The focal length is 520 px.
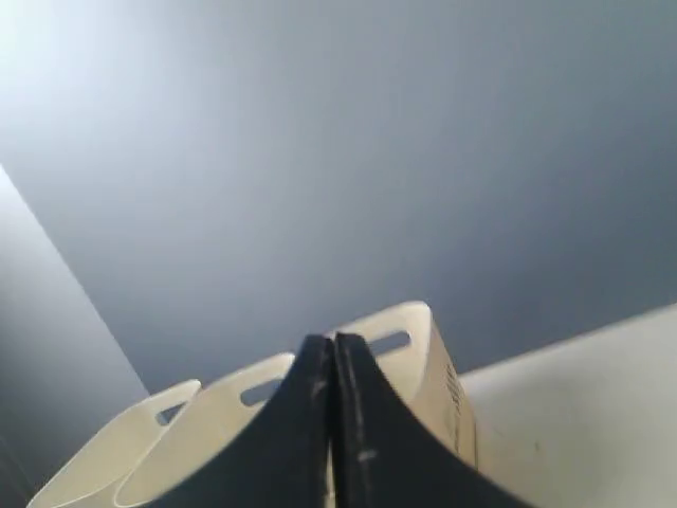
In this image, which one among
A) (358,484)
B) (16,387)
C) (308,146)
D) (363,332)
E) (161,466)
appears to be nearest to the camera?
(358,484)

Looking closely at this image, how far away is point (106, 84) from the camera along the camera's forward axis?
3.128 ft

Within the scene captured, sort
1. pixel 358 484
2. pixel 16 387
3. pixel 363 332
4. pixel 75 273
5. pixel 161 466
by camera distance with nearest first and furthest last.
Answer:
pixel 358 484 < pixel 161 466 < pixel 363 332 < pixel 75 273 < pixel 16 387

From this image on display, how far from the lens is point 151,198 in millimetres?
1039

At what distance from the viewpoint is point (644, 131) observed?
78.9 cm

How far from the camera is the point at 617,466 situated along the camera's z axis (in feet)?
1.571

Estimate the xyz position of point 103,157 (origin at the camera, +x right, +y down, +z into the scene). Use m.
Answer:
(-0.455, -0.144, 1.021)

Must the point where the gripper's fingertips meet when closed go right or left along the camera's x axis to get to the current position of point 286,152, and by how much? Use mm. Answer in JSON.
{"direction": "left", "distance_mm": 92}

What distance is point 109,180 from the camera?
104.2 cm

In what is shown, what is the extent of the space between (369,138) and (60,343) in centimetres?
96.0

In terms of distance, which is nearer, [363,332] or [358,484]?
[358,484]

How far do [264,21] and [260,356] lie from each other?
661mm

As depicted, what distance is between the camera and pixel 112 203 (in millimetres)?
1063

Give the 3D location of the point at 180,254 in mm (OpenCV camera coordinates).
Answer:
(-322, 47, 1072)

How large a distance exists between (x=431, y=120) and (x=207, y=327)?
636 mm

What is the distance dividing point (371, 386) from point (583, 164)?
0.837m

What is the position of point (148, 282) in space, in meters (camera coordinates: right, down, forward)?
(-0.402, 0.108, 1.116)

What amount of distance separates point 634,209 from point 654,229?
4.5 cm

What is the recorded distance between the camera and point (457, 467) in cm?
6.9

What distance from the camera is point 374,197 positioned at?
3.053 ft

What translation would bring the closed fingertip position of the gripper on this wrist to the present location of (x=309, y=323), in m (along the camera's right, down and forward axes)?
(-0.055, 0.154, 0.932)

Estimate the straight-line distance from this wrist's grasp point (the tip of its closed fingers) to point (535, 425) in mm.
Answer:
543

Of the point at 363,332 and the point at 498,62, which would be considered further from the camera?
the point at 498,62

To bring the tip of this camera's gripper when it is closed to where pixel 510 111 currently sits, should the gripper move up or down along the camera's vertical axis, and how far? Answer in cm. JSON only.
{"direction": "up", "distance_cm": 22.2}

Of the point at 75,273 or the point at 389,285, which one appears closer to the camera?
the point at 389,285

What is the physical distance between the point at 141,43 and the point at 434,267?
25.51 inches

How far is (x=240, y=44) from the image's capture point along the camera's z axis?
89.1cm
